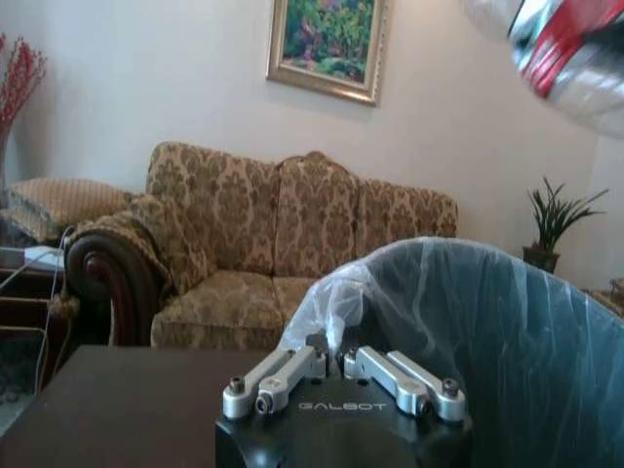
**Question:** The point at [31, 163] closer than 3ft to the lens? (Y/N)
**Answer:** N

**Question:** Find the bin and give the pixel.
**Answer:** [507, 331]

